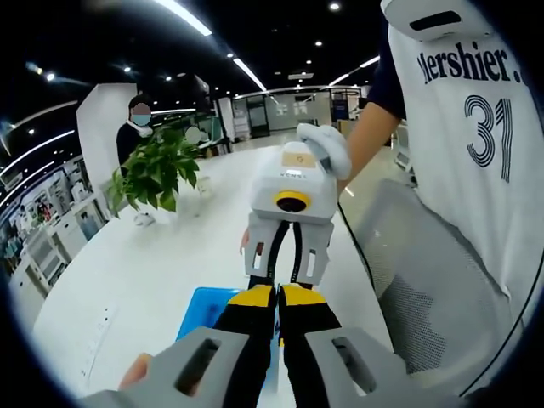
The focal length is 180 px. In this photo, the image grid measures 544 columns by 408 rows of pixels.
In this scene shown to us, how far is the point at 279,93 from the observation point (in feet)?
17.074

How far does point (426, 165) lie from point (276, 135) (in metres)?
6.019

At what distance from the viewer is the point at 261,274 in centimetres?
15.9

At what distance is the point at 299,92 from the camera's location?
513.8cm

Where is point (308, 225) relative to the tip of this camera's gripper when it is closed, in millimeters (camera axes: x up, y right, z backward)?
(38, 30, -59)

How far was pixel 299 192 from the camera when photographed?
5.09 inches

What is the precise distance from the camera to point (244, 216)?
0.576 m

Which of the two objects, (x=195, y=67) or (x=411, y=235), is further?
(x=195, y=67)

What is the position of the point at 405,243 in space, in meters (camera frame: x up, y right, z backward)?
(-0.073, 0.250, -0.271)

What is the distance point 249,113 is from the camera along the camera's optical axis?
5.558m

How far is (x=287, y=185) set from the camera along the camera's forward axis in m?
0.128

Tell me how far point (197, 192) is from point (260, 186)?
80.5 cm

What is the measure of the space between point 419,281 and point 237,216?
53.6 cm

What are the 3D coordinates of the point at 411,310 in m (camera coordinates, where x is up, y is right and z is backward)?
(-0.189, 0.245, -0.208)

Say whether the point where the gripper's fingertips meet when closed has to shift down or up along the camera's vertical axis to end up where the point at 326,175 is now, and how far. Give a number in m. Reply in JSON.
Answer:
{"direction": "up", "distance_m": 0.081}

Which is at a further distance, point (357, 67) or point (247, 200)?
point (357, 67)

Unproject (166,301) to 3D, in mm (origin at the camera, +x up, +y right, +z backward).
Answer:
(-209, -236, -296)

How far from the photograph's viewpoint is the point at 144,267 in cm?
39.3

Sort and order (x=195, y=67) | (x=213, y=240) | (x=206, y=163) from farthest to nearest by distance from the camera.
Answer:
(x=195, y=67) → (x=206, y=163) → (x=213, y=240)

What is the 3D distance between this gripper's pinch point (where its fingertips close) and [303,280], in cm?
4.5

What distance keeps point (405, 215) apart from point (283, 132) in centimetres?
596.9

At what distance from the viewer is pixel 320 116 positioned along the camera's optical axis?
545.7 centimetres

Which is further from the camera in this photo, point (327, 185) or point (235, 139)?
point (235, 139)

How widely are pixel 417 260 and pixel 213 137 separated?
177.2cm

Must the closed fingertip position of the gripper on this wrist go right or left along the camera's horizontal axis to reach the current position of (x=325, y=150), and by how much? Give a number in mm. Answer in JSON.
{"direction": "right", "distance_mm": 39}

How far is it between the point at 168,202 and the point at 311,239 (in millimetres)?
519

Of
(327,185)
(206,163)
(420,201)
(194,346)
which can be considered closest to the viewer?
(194,346)
